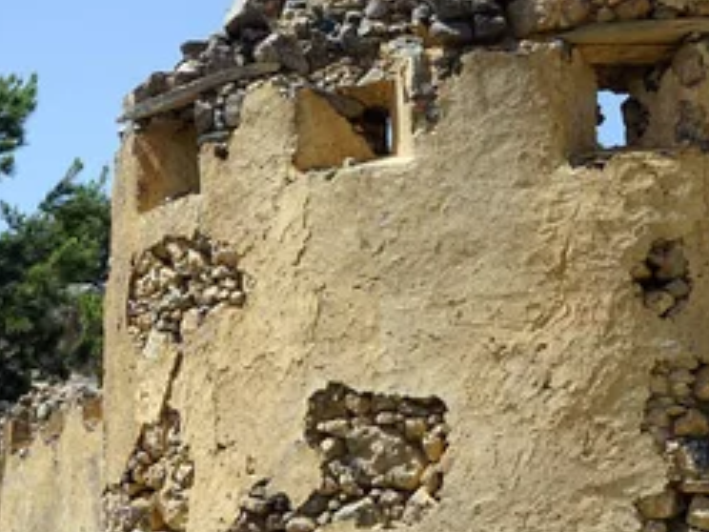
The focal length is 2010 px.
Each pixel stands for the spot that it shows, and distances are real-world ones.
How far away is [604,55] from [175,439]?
3.32 m

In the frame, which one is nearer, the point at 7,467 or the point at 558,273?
the point at 558,273

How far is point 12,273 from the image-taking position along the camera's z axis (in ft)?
80.9

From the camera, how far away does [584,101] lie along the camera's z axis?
10.5 m

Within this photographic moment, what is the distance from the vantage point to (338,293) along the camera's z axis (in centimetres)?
1051

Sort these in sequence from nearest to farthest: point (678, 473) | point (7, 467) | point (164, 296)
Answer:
1. point (678, 473)
2. point (164, 296)
3. point (7, 467)

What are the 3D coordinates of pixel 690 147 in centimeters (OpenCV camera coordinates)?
(172, -61, 1023)

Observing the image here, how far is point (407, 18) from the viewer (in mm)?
10892

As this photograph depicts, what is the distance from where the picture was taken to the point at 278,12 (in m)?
11.5

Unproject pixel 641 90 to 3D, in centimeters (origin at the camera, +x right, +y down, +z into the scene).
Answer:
(154, -94, 1072)

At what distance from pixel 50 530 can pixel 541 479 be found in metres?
10.2

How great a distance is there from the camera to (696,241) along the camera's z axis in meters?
10.1

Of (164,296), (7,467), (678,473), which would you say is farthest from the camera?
(7,467)

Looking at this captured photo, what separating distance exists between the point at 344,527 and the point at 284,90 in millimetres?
2452

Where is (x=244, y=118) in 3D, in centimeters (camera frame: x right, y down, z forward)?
(-62, -83, 1128)

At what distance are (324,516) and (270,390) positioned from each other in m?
0.79

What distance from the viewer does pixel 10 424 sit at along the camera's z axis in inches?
826

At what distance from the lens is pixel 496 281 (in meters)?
10.2

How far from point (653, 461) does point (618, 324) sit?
0.70m

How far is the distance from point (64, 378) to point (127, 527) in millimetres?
12358

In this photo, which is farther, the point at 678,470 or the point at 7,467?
the point at 7,467

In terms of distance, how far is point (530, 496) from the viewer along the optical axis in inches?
388

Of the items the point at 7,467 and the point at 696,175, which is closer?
the point at 696,175
